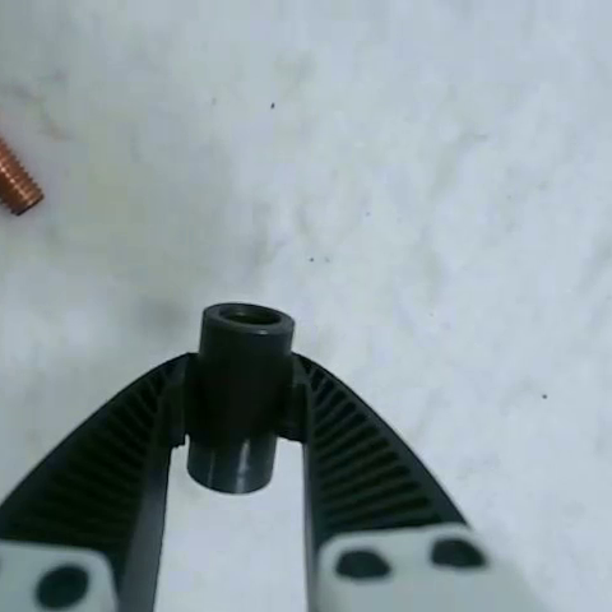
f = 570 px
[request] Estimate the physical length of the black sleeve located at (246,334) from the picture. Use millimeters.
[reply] 42
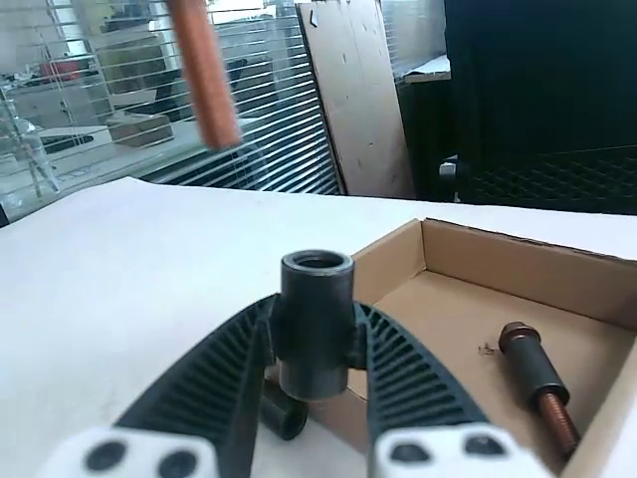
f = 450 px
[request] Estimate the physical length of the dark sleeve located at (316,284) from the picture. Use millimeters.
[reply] 39
